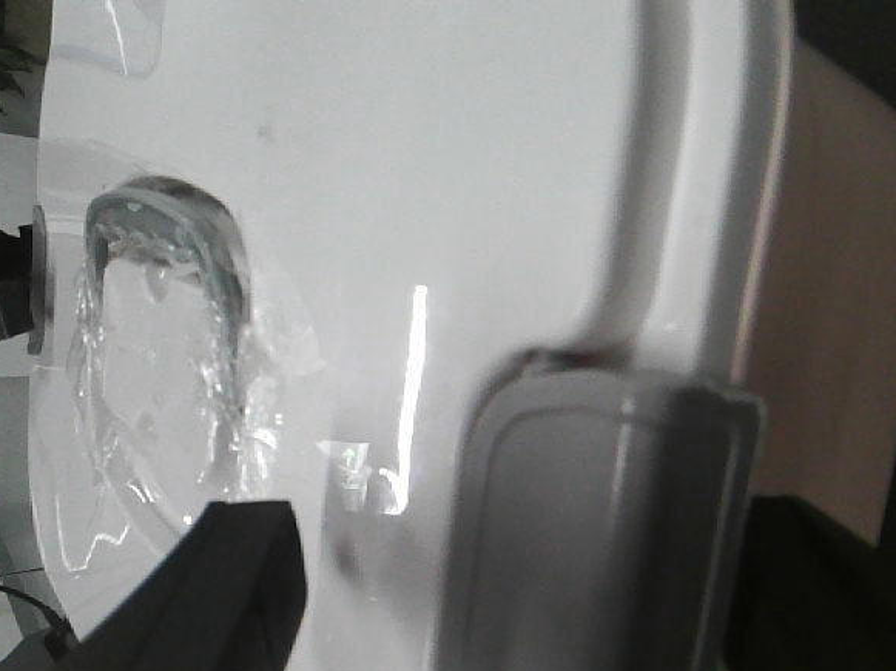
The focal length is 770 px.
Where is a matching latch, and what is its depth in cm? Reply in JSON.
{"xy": [597, 540], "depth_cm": 8.4}
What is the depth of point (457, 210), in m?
0.10
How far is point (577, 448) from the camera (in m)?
0.09
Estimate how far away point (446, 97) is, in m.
0.11
